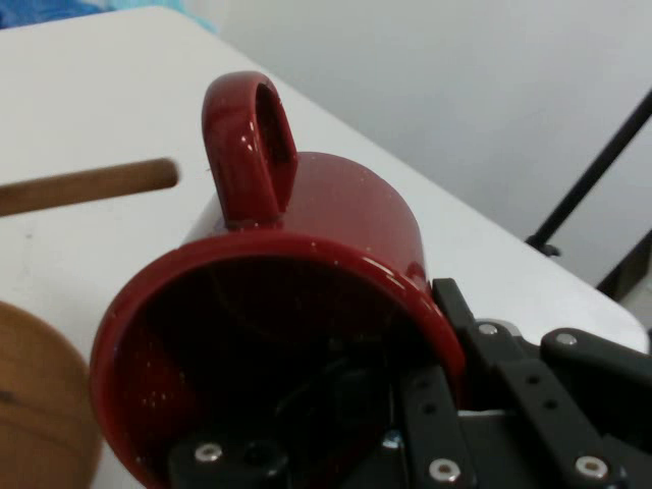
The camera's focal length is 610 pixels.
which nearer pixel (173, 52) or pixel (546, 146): pixel (173, 52)
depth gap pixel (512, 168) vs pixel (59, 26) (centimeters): 48.3
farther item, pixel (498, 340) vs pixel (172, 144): pixel (172, 144)
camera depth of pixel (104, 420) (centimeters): 14.6
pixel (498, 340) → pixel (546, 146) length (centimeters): 91.0
